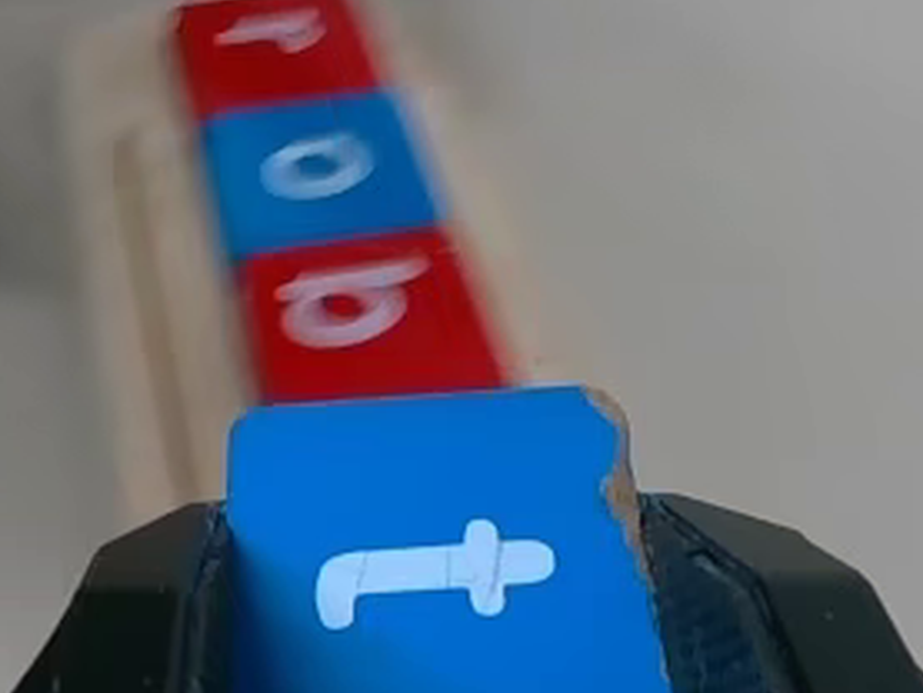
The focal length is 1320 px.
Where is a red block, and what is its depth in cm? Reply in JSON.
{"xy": [374, 314], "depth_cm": 17.0}
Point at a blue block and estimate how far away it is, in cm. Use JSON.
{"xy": [448, 638], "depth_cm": 8.8}
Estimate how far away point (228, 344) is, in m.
0.176
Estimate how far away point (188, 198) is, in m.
0.192
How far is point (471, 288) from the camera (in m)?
0.173
